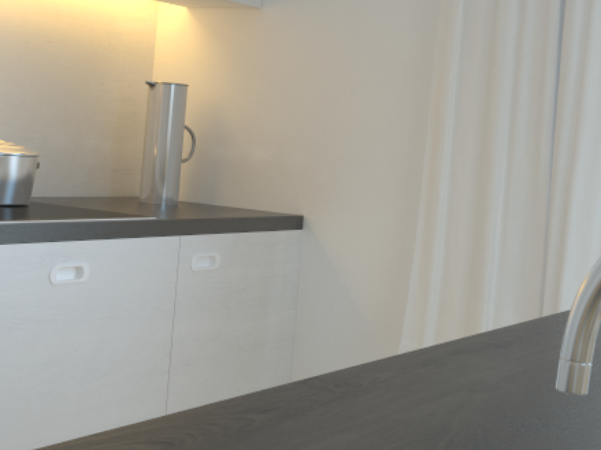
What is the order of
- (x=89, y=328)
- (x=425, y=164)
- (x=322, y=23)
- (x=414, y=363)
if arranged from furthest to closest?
1. (x=322, y=23)
2. (x=425, y=164)
3. (x=89, y=328)
4. (x=414, y=363)

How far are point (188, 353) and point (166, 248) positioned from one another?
0.98 feet

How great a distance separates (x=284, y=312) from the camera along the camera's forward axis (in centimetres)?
348

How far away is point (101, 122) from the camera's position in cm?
361

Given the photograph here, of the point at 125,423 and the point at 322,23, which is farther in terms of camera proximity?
the point at 322,23

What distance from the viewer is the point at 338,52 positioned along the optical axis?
345 centimetres

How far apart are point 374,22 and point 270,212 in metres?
0.63

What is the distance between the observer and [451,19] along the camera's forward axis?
3191 mm

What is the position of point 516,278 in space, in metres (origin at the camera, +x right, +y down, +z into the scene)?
(0.55, 0.13, 3.11)

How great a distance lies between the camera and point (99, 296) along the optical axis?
2763mm

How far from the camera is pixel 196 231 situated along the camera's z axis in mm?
3065

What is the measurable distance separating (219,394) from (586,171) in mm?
1109

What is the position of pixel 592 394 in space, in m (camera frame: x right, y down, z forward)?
(0.28, 0.16, 1.19)

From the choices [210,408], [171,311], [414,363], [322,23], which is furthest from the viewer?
[322,23]

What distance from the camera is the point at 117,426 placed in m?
2.87

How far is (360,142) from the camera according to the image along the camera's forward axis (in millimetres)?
3424

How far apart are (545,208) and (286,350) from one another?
0.89 metres

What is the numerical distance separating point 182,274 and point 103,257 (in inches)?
12.5

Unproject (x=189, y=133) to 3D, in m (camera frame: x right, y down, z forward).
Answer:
(-0.33, -0.27, 3.62)

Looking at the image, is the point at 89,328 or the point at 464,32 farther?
the point at 464,32

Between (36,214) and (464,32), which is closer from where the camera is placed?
(36,214)

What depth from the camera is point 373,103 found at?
3401mm

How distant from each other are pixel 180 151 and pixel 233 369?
67 cm
